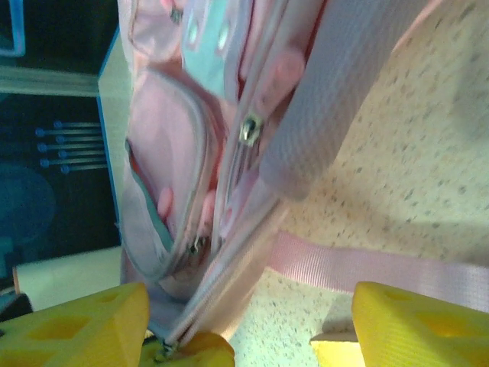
(1) If the gripper moved right, as seen from its wrist camera, would that carry it toward the pink strap at pixel (x=333, y=269)?
Solution: yes
(2) Which of the image's two halves, right or left, should you print if you want the pink strap at pixel (x=333, y=269) in the print?
Solution: right
